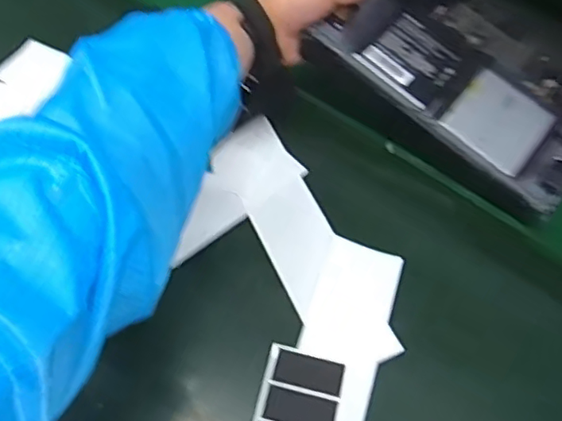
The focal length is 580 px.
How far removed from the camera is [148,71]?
0.335 meters

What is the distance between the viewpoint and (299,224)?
1.545 ft

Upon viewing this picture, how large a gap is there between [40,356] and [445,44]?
1.497ft

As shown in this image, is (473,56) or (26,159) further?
(473,56)

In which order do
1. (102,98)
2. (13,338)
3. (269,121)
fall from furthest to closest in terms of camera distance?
(269,121) > (102,98) > (13,338)

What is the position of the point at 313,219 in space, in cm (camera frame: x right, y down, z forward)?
(2.6, 0.8, 47.3)

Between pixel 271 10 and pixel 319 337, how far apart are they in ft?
0.883

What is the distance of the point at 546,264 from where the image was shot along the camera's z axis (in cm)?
45.2

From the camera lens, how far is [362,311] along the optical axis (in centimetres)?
43.4

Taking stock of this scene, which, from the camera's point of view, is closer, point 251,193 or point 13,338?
point 13,338

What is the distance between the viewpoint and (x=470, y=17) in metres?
0.559

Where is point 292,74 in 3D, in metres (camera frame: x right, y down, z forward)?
(0.009, -0.119, 0.520)

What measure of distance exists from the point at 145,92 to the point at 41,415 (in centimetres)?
18.4

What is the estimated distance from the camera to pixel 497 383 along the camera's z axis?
15.81 inches

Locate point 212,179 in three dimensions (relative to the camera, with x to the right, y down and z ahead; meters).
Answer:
(-0.057, -0.024, 0.480)

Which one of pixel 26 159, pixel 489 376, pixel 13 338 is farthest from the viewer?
pixel 489 376

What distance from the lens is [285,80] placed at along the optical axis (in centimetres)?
52.2

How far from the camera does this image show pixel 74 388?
253mm

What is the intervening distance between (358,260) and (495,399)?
138mm

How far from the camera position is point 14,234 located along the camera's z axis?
0.230 meters

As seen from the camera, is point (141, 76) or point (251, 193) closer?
point (141, 76)

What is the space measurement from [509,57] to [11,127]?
0.453 m

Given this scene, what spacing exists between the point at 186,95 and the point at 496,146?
28.6 cm
